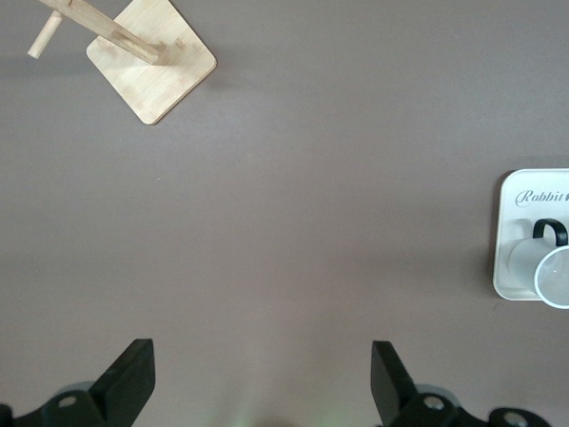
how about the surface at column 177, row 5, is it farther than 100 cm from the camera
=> no
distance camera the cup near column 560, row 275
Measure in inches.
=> 23.5 in
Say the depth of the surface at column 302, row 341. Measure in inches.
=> 26.2 in
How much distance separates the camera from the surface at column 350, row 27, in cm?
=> 58.4 cm
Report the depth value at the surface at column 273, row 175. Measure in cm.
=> 62.7 cm
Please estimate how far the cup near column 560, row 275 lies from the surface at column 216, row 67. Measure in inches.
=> 26.0 in
